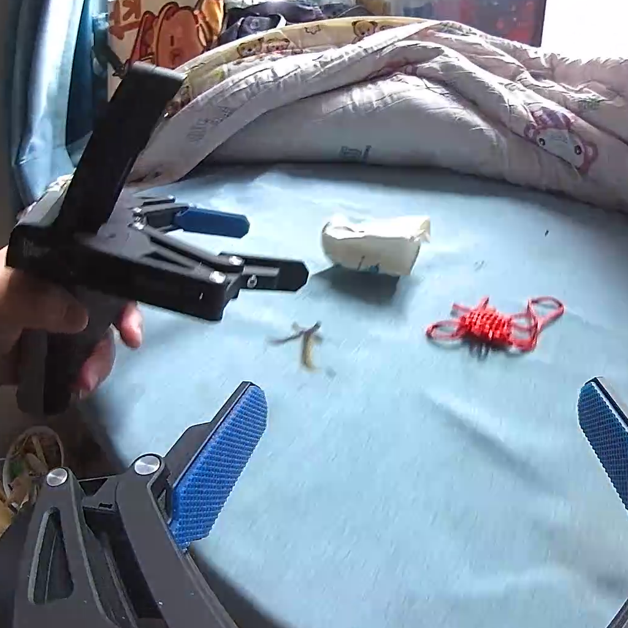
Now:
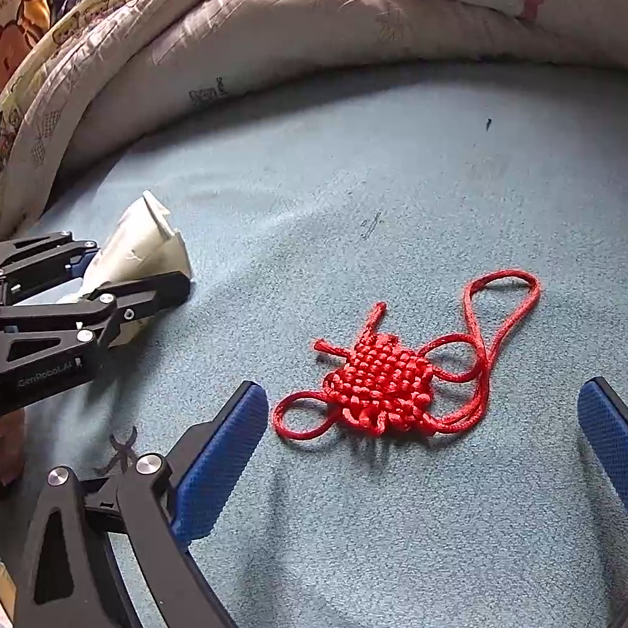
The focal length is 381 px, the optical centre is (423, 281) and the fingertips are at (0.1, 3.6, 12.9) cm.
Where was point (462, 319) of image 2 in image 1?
[526, 311]
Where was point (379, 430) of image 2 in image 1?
[488, 339]
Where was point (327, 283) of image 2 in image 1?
[455, 284]
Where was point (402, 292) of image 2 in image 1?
[496, 295]
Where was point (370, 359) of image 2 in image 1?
[484, 313]
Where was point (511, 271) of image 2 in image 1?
[551, 298]
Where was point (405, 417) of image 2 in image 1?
[500, 337]
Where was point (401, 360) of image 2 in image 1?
[498, 317]
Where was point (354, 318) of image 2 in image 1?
[471, 300]
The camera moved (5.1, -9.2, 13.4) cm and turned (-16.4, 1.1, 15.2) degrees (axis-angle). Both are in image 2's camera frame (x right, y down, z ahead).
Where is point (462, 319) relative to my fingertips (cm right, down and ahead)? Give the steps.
In image 1: (526, 311)
Lens distortion: small
Without the rotation = (526, 311) rotated by (16.4, -1.1, -15.2) degrees = (511, 174)
Parallax in y = 174 - 319 = -145 px
Pixels from centre = 174 - 281 = -107 px
Depth = (focal length × move down - pixels from centre × move ahead) / parallax = (381 × (-9.2) - (-107) × 13.4) / (-145) = (-3505.2 - (-1433.8)) / (-145) = -2071.4 / (-145) = 14.3 cm
Right of the camera = (x - centre x) × depth / focal length = (462 - 423) × 14.3 / 381 = 1.5 cm
Down from the camera = (y - centre y) × depth / focal length = (319 - 281) × 14.3 / 381 = 1.4 cm
Offset = (right, down, depth) - fingertips = (1.5, 1.4, 14.3) - (0.1, 3.6, 12.9) = (1.4, -2.2, 1.4) cm
Between the fingers? no
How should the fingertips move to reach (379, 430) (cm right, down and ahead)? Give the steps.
In image 1: (488, 339)
Lens distortion: small
Without the rotation = (488, 339) rotated by (16.4, -1.1, -15.2) degrees = (479, 212)
Parallax in y = 212 - 430 = -218 px
Pixels from centre = 212 - 281 = -69 px
Depth = (focal length × move down - pixels from centre × move ahead) / parallax = (381 × (-9.2) - (-69) × 13.4) / (-218) = (-3505.2 - (-924.6)) / (-218) = -2580.6 / (-218) = 11.8 cm
Right of the camera ≈ -1.4 cm
Down from the camera ≈ 4.9 cm
Offset = (right, down, depth) - fingertips = (-1.4, 4.9, 11.8) - (0.1, 3.6, 12.9) = (-1.5, 1.3, -1.1) cm
Between the fingers? yes
